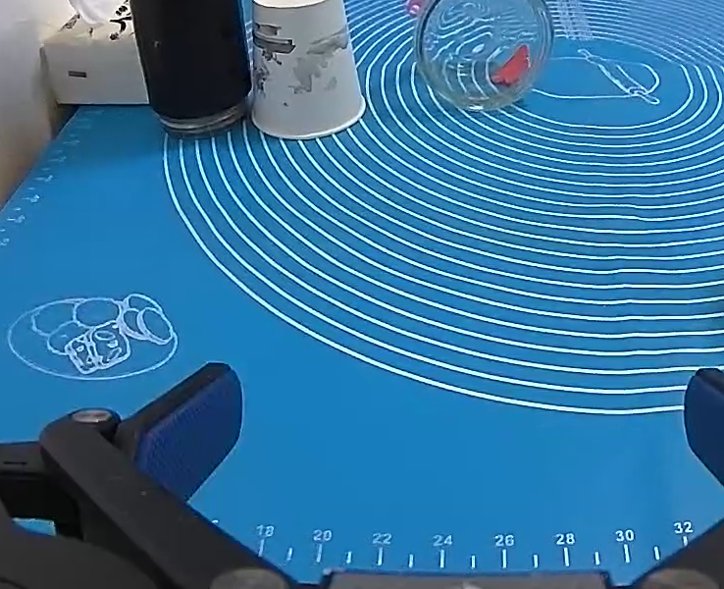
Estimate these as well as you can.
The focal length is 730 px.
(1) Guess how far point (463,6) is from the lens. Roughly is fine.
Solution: 40 centimeters
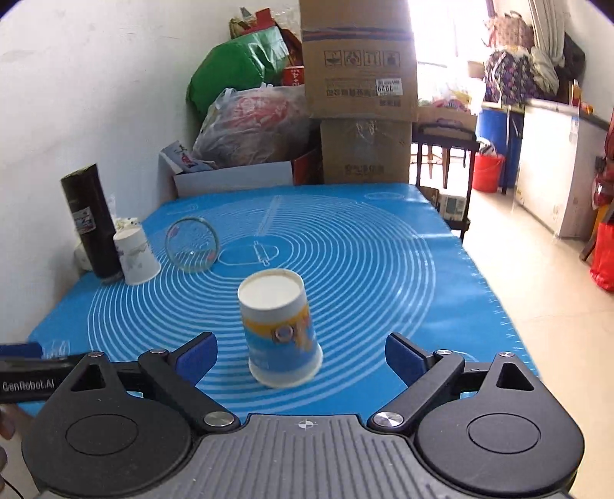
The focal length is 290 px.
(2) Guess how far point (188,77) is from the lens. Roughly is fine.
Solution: 76 centimeters
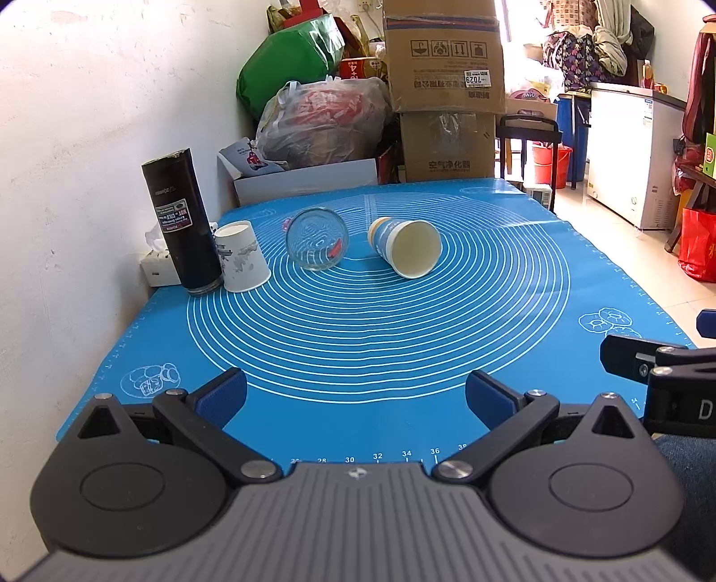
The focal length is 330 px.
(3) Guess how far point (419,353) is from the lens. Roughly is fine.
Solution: 28 centimeters
